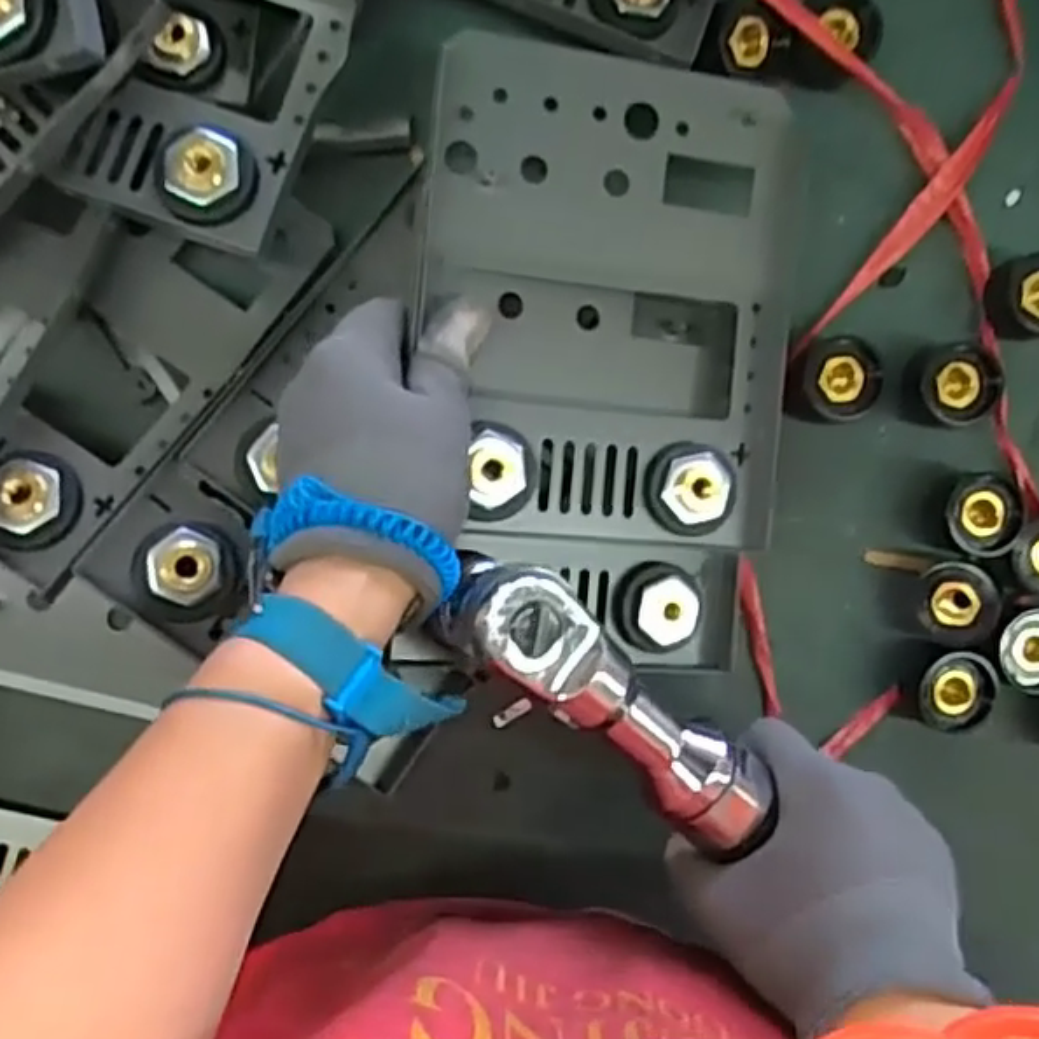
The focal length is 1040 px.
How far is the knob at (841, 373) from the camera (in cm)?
46.7
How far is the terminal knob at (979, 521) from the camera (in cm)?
47.8
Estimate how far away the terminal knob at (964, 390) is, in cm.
47.5
